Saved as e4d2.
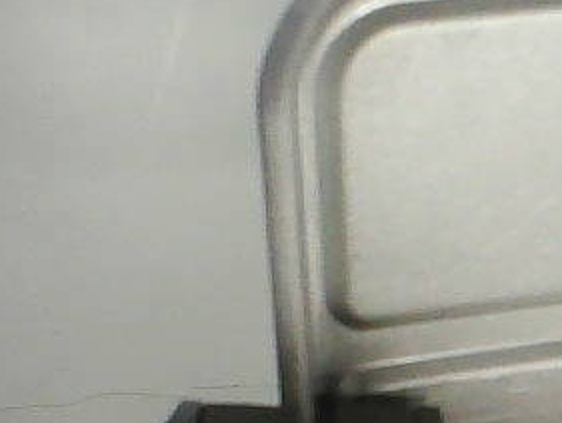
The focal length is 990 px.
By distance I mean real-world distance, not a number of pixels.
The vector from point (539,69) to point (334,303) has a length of 39 millimeters.
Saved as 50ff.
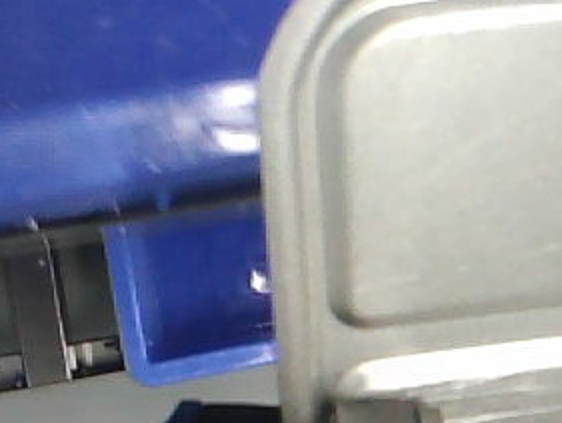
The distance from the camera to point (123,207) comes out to 178 millimeters.
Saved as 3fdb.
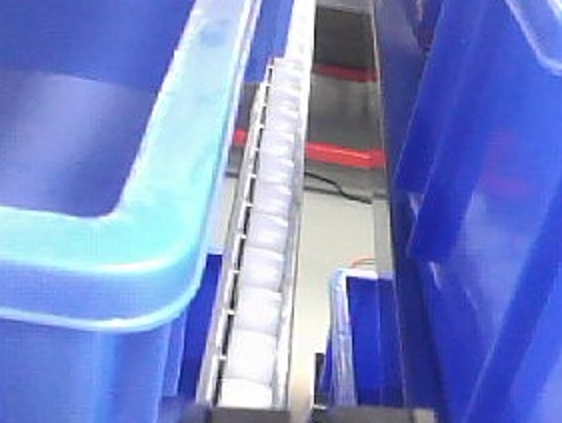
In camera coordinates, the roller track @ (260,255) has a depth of 494 millimeters.
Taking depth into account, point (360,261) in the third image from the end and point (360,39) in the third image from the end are 28 millimeters apart.
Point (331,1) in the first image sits 119 millimeters from the camera.
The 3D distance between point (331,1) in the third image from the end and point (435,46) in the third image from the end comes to 14 millimeters.
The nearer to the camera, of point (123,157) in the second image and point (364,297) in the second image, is point (364,297) in the second image.
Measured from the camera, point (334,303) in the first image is 124 millimeters away.
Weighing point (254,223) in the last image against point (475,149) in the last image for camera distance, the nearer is point (475,149) in the last image.
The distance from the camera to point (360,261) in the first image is 125 millimeters.
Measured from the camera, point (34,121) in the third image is 575 millimeters away.
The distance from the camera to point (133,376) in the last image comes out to 215 millimeters.
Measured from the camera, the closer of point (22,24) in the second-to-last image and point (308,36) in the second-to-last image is point (308,36) in the second-to-last image.
